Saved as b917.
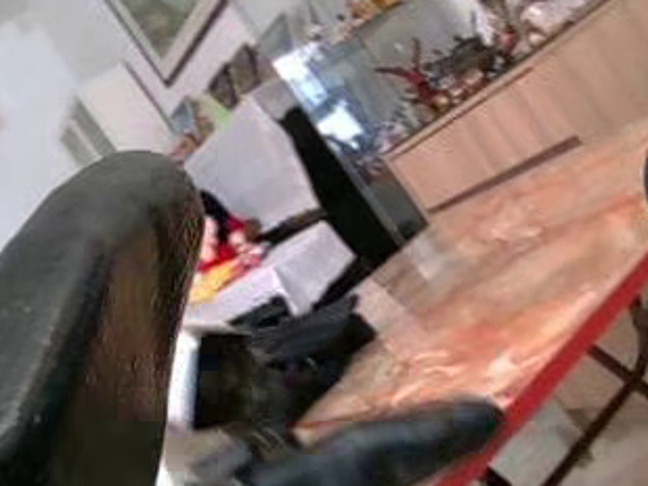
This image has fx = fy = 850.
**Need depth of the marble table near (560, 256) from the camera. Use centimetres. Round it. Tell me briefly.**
Depth: 81 centimetres.

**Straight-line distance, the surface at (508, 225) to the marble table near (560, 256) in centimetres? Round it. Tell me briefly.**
Straight line: 25 centimetres.

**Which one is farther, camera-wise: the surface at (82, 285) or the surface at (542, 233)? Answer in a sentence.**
The surface at (542, 233) is the farther one.

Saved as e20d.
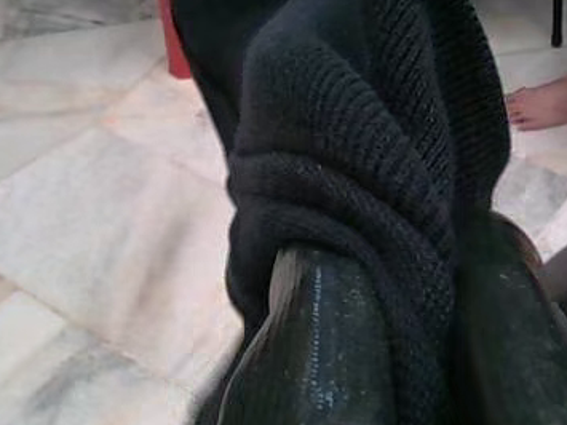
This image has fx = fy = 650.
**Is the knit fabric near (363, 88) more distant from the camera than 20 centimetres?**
No

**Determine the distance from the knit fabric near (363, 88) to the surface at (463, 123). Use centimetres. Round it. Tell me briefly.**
approx 2 centimetres

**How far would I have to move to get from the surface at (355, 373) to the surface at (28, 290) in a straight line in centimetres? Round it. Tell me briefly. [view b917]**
Somewhere around 88 centimetres.

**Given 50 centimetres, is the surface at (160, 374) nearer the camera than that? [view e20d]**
No

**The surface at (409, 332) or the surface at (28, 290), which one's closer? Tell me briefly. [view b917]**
Looks like the surface at (28, 290).

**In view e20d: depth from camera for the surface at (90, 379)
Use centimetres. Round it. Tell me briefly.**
About 95 centimetres from the camera.

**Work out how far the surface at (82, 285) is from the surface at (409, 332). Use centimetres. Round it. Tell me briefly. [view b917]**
Around 88 centimetres, point to point.

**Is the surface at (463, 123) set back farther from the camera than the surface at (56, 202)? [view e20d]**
No

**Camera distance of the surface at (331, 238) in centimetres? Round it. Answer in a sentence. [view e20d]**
Its depth is about 7 centimetres.

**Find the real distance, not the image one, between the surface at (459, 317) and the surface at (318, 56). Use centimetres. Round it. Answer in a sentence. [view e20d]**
It comes to 4 centimetres.

